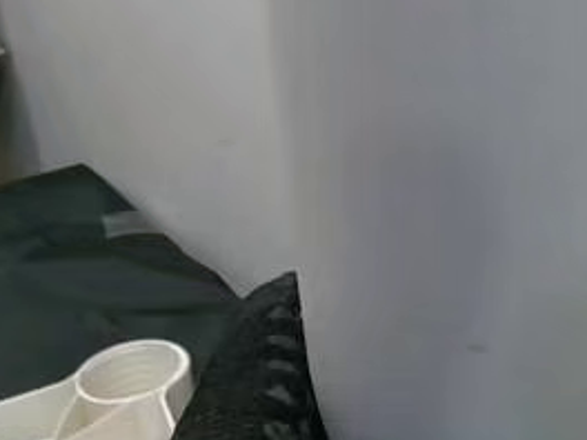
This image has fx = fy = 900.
depth check: the spot at (490, 256) vs the spot at (30, 432), which is farther
Answer in JSON. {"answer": "spot at (30, 432)"}
How far from the camera would you say the spot at (158, 381) is (cm)? Answer in JSON. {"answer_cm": 41.7}
Which of the leg at (474, 205) and the spot at (170, 210) is at the greater distance from the camera? Answer in JSON. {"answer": "spot at (170, 210)"}
Work out whether the spot at (510, 336) or the spot at (183, 361) is the more distant one. Answer in JSON. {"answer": "spot at (183, 361)"}
how far away is the leg at (474, 205) from the spot at (30, 432)
Answer in cm. Answer in JSON. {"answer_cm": 39.7}
